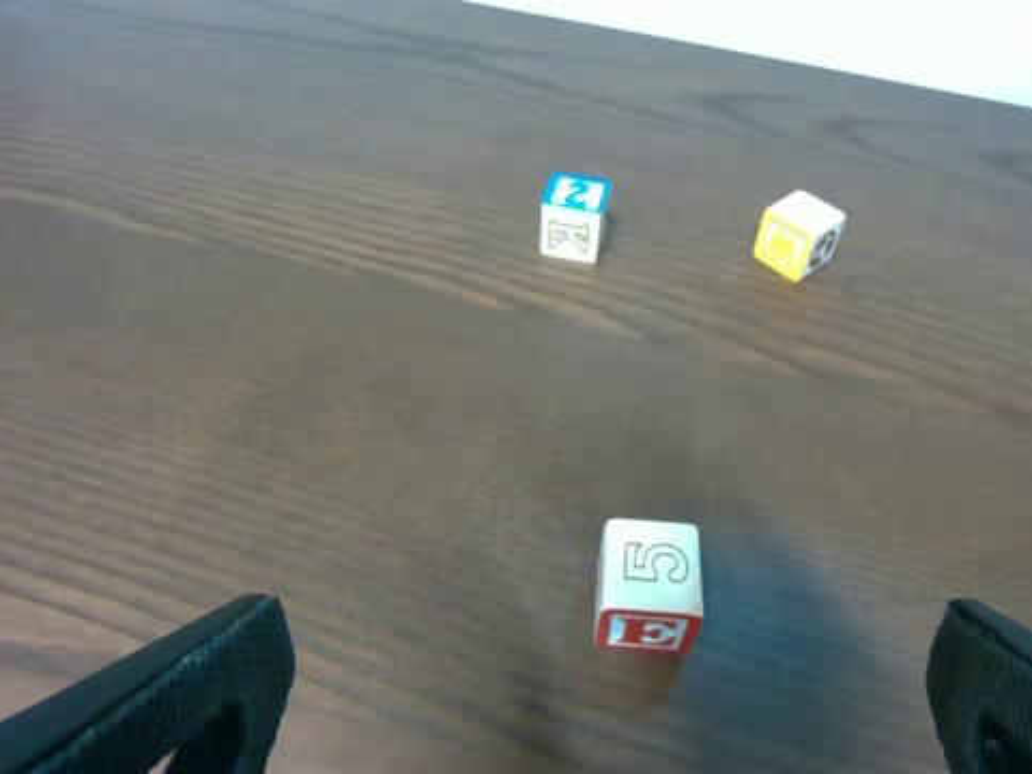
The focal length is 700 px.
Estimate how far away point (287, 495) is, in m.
0.247
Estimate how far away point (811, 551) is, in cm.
25.2
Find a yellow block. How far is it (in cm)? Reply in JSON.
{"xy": [783, 246], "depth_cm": 35.0}
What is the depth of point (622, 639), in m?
0.214
